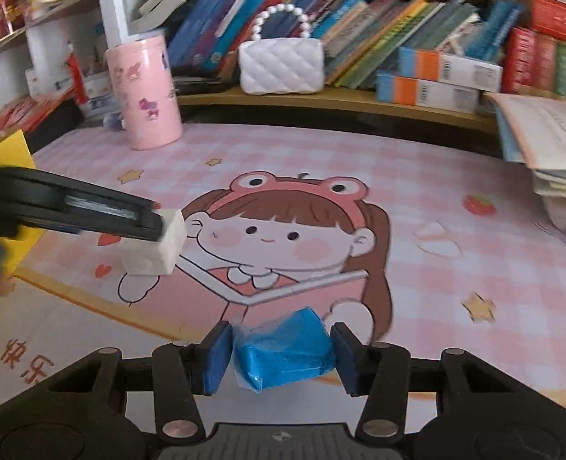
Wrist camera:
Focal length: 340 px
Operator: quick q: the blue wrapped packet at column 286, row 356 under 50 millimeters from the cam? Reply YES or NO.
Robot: NO
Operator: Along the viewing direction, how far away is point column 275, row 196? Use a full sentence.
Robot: As far as I can tell, point column 275, row 196 is 330 millimeters from the camera.
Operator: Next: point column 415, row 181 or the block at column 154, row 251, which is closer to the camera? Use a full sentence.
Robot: Of point column 415, row 181 and the block at column 154, row 251, the camera is closer to the block at column 154, row 251.
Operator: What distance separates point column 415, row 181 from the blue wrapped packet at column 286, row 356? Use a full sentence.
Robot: The straight-line distance between point column 415, row 181 and the blue wrapped packet at column 286, row 356 is 278 millimeters.
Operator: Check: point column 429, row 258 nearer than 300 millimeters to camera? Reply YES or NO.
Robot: YES
